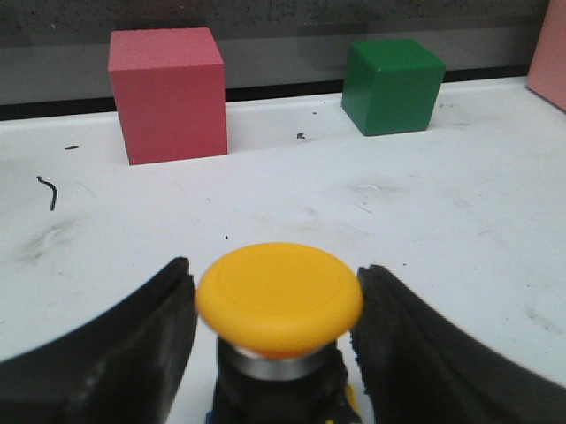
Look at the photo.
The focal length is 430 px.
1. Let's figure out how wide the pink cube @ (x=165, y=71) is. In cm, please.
approx. 5.7 cm
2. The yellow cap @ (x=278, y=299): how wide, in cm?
approx. 3.8 cm
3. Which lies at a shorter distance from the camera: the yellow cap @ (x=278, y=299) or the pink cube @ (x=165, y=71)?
the yellow cap
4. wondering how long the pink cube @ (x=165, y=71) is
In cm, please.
approx. 8.1 cm
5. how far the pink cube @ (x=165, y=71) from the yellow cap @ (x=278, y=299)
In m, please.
approx. 0.170 m
